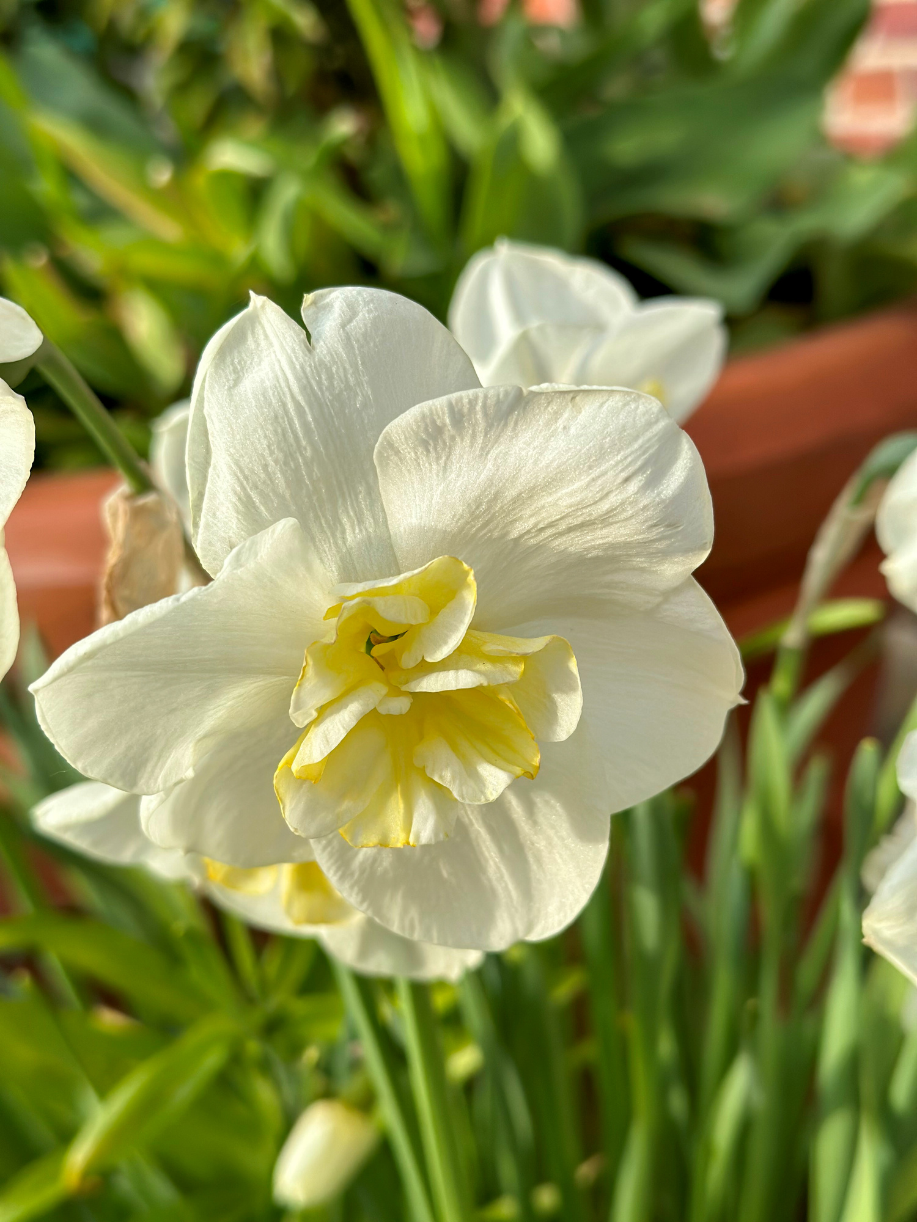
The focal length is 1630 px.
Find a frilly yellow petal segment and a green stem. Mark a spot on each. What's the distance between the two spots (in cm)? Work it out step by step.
Frilly yellow petal segment: at (418, 710), depth ≈ 20.8 cm
Green stem: at (92, 415), depth ≈ 20.6 cm
Offset in the image plane ≈ 5.6 cm
Depth offset = 20.8 - 20.6 = 0.2 cm
Straight-line distance = √(offset in the image plane² + depth offset²) = √(5.6² + 0.2²) = 5.6 cm
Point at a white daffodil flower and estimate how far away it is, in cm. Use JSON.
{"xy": [409, 625], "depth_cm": 20.0}
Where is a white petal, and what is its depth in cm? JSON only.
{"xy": [546, 496], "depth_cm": 19.3}
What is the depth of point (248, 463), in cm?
19.3
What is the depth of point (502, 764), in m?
0.20
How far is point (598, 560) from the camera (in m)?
0.20
